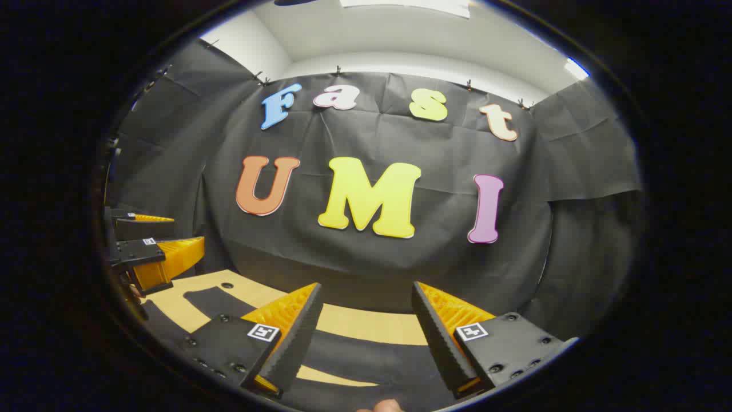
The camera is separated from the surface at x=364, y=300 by 653 millimetres.
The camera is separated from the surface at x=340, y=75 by 819 millimetres.
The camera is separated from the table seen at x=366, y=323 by 545 millimetres.
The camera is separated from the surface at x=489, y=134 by 705 millimetres.
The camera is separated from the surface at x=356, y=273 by 667 millimetres.
